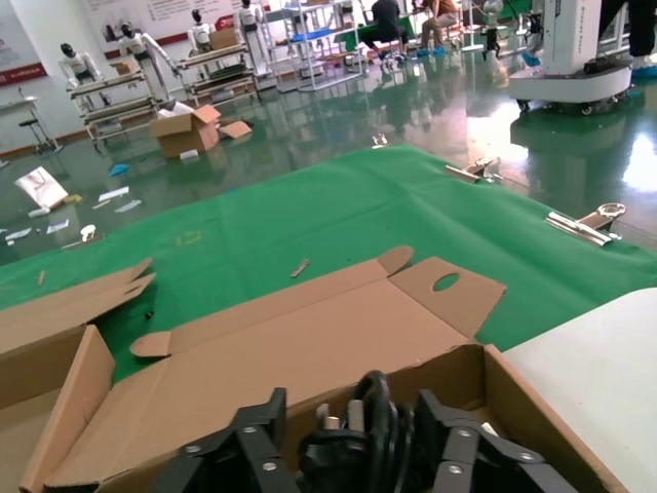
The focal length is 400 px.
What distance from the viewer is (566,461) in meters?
0.19

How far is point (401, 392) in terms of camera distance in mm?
264

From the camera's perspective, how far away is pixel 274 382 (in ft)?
1.00

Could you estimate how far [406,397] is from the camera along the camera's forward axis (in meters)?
0.27

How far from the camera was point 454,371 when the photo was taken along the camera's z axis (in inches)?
10.51

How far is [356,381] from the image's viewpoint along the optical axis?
26.8 cm

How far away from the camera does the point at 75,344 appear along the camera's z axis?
0.39 meters

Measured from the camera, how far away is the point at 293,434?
0.836ft
